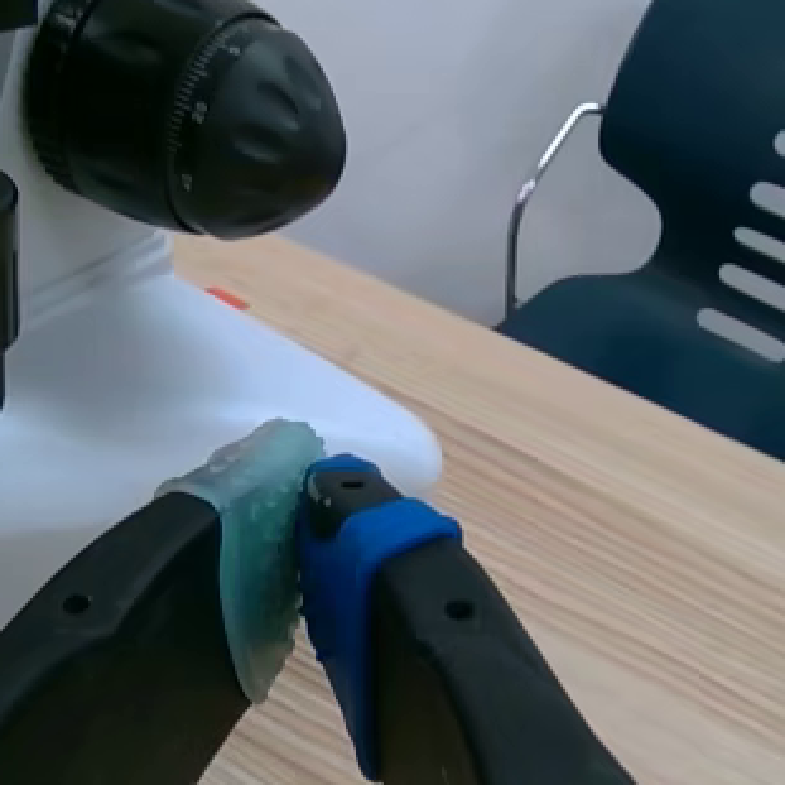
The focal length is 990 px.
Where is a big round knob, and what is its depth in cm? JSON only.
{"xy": [182, 112], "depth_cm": 19.5}
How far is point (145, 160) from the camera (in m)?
0.203
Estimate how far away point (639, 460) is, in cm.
37.0
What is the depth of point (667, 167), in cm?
102.6
